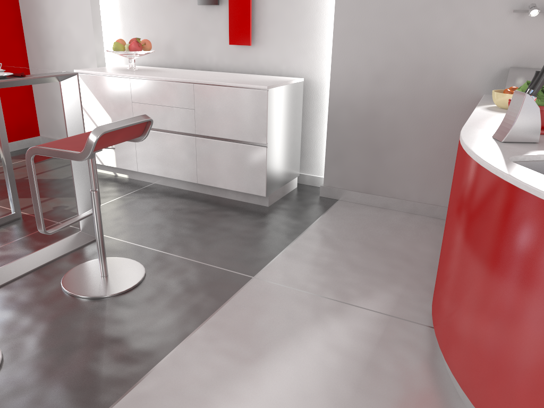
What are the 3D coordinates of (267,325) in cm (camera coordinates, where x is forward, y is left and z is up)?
(213, 2, -55)

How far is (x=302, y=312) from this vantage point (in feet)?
7.31

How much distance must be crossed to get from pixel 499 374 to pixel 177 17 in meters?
3.71

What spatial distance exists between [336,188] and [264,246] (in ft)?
3.34

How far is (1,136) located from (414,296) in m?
2.65

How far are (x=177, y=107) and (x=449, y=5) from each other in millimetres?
1977

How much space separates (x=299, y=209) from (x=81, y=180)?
59.3 inches

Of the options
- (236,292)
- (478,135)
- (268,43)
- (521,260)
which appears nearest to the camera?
(521,260)

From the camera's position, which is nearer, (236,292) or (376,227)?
(236,292)

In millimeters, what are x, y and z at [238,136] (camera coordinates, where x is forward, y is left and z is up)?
(3366, 237, 480)

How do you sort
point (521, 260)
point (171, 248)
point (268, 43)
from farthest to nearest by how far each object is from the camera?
point (268, 43), point (171, 248), point (521, 260)

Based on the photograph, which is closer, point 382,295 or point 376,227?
point 382,295

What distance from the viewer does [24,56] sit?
187 inches

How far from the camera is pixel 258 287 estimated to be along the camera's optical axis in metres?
2.43

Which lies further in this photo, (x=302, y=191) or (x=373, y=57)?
(x=302, y=191)

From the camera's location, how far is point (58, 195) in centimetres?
362

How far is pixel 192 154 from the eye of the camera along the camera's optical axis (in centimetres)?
361

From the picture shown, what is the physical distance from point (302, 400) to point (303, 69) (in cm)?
267

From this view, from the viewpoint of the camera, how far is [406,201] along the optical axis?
11.2ft

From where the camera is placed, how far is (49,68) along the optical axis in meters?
4.68

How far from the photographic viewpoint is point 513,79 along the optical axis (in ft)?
8.82

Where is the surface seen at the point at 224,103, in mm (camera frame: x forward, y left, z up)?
(3334, 336, 712)

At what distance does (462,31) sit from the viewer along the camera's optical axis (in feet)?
9.64
